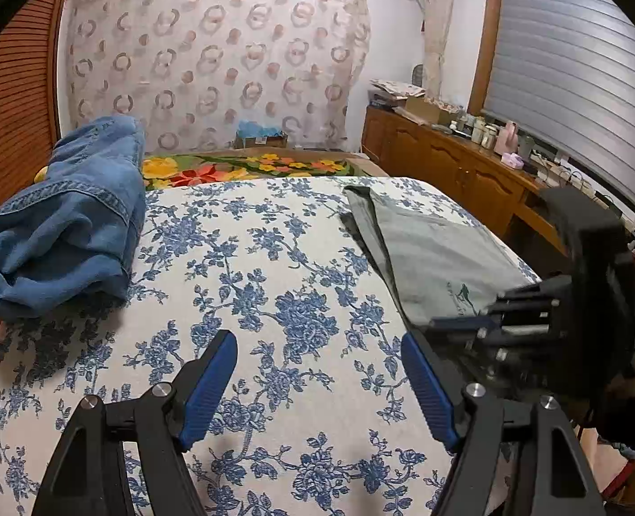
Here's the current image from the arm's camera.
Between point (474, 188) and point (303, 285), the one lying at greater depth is point (474, 188).
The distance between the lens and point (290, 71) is 1711 mm.
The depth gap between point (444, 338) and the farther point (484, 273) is 91 mm.
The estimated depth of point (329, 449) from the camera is 136 mm.
